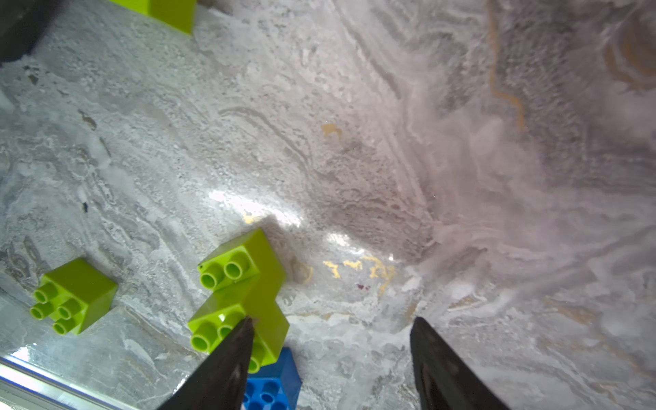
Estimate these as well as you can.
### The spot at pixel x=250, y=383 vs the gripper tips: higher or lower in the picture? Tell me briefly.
The spot at pixel x=250, y=383 is lower in the picture.

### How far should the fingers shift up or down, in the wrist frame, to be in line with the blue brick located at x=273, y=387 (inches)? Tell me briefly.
A correction of 2.6 in down.

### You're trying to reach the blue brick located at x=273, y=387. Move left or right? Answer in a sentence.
That's left.

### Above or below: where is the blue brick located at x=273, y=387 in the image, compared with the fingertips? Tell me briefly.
In the image, the blue brick located at x=273, y=387 is below the fingertips.

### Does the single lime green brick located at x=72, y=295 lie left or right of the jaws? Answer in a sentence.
It's left for the single lime green brick located at x=72, y=295.

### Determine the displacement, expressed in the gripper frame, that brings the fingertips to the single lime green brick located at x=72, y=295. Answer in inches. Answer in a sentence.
The hand-frame displacement from the fingertips to the single lime green brick located at x=72, y=295 is 6.2 in left, 0.9 in down and 1.5 in forward.

